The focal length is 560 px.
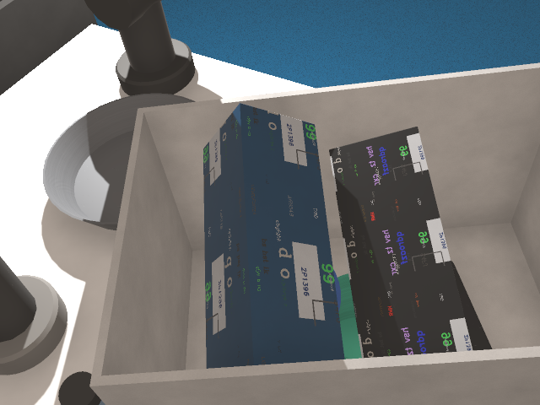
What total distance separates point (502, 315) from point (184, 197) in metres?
0.347

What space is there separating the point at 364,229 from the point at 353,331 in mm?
176

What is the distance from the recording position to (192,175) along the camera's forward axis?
56.6 centimetres

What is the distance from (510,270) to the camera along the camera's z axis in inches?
23.93

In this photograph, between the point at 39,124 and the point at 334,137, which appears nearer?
the point at 334,137

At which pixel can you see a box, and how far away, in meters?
[267,245], 0.392 meters

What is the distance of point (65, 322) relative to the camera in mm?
611

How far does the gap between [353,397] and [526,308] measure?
0.979ft

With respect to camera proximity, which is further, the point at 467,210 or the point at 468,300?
the point at 467,210

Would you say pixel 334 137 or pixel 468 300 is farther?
pixel 468 300

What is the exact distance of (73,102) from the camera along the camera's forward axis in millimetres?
881

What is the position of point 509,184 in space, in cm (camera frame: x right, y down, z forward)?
(25.0, -1.9, 59.6)

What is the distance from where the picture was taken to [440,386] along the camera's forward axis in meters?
0.352

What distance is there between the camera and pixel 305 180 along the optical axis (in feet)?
1.441

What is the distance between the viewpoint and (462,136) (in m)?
0.540

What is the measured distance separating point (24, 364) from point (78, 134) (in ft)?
1.103

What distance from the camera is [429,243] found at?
0.417m

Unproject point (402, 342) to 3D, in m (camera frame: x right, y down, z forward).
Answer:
(0.092, 0.098, 0.396)
